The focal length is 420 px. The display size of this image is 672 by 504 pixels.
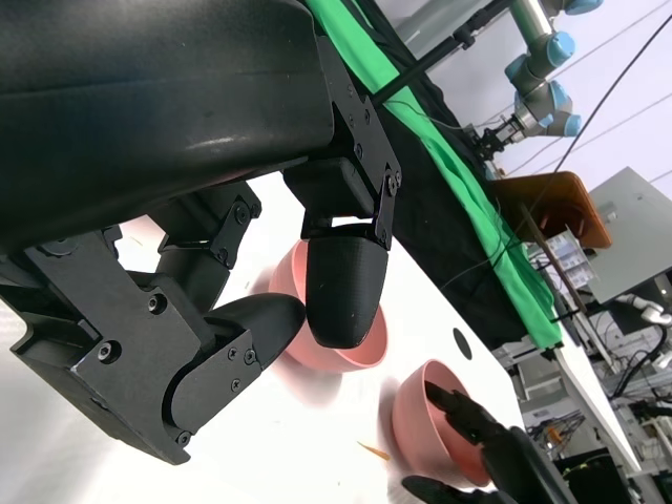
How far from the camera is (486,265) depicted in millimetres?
984

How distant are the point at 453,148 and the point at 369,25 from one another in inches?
14.56

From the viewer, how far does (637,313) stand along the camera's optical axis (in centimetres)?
260.9

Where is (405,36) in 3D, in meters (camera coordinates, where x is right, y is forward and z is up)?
(0.215, 1.388, 0.725)

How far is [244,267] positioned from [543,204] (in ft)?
3.42

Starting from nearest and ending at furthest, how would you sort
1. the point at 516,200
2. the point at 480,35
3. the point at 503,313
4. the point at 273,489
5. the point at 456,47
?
1. the point at 273,489
2. the point at 456,47
3. the point at 503,313
4. the point at 516,200
5. the point at 480,35

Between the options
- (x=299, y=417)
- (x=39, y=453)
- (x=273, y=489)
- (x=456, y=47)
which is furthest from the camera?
(x=456, y=47)

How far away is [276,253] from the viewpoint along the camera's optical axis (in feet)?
1.27

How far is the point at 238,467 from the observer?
0.790 feet

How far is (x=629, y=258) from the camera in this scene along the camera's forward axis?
1.39m

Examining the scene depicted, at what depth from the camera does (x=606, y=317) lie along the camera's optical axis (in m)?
2.76

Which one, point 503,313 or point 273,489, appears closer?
point 273,489

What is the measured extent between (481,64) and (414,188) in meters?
1.11

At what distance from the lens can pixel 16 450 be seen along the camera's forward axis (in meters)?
0.17

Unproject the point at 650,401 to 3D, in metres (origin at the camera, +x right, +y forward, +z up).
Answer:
(2.062, 2.751, -1.000)

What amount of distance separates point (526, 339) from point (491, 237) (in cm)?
33.2

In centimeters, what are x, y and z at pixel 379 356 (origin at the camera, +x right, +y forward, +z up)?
(3.2, 34.9, -8.8)

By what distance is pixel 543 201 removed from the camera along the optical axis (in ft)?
3.76

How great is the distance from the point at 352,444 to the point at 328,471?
0.04m

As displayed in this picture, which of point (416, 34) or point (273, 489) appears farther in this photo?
point (416, 34)

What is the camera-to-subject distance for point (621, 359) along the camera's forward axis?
9.152 ft

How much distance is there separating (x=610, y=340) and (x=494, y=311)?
2.32m

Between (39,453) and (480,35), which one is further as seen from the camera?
(480,35)
